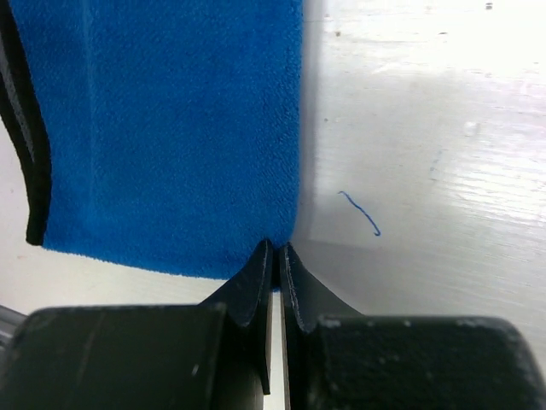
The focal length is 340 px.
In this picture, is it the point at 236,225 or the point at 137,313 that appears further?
the point at 236,225

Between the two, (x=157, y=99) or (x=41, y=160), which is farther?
(x=41, y=160)

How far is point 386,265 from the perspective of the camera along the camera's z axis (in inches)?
5.54

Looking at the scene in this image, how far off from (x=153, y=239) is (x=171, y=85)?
0.244ft

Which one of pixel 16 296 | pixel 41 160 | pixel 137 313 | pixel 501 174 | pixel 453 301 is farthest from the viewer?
pixel 16 296

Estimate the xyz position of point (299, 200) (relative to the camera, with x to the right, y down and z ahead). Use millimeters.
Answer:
(8, -4, 145)

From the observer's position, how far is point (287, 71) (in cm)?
12.6

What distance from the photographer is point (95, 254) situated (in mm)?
183

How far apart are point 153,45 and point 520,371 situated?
0.151 metres

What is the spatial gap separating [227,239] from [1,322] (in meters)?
0.253

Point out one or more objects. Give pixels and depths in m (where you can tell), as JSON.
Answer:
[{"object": "blue towel", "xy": [171, 128], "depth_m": 0.146}, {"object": "short blue thread", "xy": [361, 209]}]

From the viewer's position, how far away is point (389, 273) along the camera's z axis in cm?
14.1

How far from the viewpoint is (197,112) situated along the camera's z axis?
0.457ft

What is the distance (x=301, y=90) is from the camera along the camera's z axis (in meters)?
0.129

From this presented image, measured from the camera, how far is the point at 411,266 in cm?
13.7

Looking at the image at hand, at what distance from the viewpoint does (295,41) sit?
0.123 m

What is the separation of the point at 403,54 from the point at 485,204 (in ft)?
0.198

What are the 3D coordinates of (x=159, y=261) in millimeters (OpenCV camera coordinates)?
(-62, 26, 171)
